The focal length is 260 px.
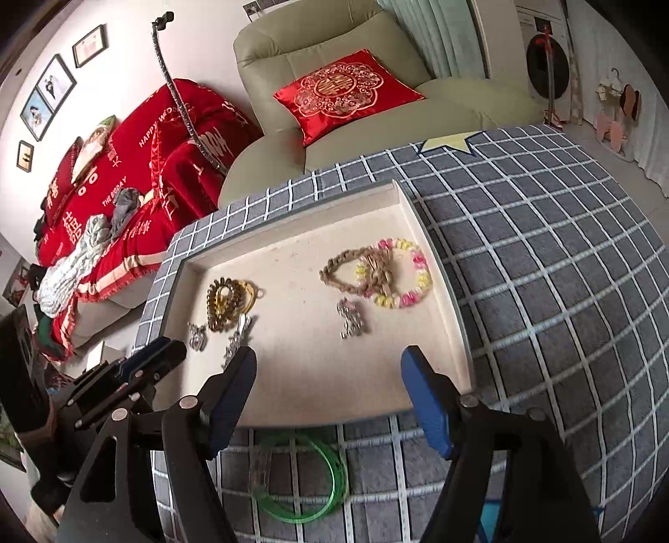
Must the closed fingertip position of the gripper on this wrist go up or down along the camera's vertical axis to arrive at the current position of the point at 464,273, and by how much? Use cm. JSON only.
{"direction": "up", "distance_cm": 4.6}

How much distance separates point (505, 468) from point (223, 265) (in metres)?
0.36

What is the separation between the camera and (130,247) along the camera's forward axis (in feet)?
2.90

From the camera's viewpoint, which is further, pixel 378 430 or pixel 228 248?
pixel 228 248

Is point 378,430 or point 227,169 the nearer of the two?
point 378,430

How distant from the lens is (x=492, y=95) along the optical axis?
466 millimetres

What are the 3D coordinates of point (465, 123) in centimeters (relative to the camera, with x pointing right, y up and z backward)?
(33.9, 39.7, -47.1)

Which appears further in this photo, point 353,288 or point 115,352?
point 115,352

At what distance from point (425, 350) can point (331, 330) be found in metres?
0.08

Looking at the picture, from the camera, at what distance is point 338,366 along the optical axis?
18.9 centimetres

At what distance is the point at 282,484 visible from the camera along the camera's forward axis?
15.1cm

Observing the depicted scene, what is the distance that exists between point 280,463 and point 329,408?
0.202 feet

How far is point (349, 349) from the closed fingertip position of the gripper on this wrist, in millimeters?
68

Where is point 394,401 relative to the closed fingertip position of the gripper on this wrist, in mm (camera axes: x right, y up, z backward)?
(45, -44, -32)

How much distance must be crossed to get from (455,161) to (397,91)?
0.57 meters

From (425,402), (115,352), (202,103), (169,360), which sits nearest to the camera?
(425,402)

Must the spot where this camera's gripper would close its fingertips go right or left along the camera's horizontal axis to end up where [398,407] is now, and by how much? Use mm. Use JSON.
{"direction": "right", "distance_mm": 48}

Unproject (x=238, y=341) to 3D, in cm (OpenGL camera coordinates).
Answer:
(-8.4, -5.4, -23.2)

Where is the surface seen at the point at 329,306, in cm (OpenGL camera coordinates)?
(0.1, -1.8, -22.1)

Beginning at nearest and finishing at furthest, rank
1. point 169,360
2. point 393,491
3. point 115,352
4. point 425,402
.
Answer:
point 425,402 → point 393,491 → point 169,360 → point 115,352

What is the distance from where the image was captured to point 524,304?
0.16m

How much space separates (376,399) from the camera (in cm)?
16.6

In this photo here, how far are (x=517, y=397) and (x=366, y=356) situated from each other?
11.8cm

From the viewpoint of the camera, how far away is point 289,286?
251 mm

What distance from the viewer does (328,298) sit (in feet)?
0.74

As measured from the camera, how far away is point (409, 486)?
0.12m

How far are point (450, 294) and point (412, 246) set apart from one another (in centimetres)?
7.5
